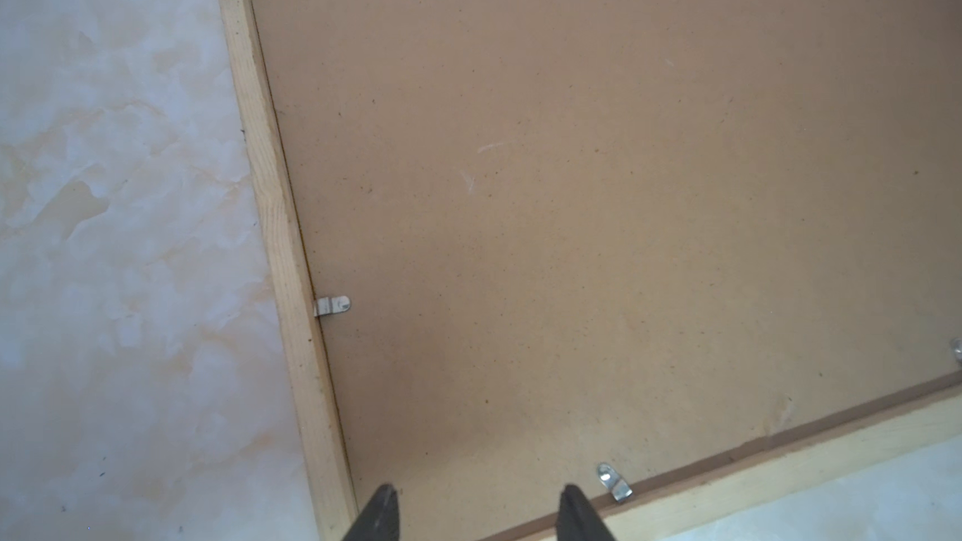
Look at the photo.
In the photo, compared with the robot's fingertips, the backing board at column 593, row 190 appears higher.
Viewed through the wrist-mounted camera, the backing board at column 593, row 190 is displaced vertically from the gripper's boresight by 4.5 centimetres up.
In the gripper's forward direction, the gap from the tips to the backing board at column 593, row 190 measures 13.5 centimetres.
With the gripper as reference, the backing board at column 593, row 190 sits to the right.
